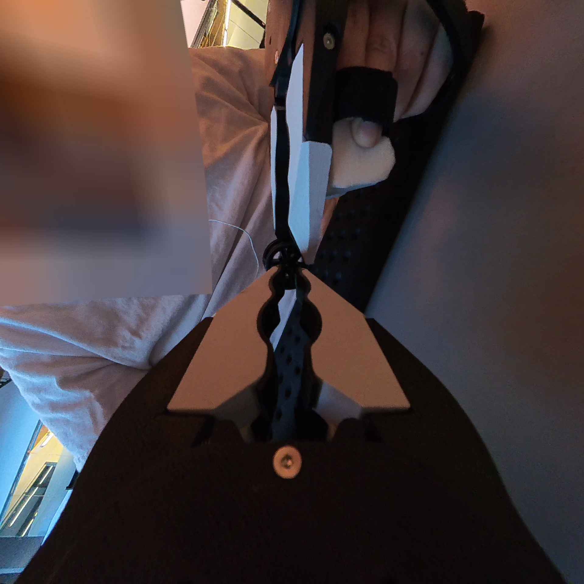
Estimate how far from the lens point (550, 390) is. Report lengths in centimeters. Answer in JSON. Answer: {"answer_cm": 9.3}
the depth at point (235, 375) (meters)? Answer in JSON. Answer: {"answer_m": 0.073}
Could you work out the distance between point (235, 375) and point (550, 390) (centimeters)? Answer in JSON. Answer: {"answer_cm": 11.8}
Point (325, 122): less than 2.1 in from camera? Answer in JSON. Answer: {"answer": false}
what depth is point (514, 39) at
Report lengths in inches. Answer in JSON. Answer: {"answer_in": 6.6}
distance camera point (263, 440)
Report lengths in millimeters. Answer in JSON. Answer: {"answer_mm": 227}
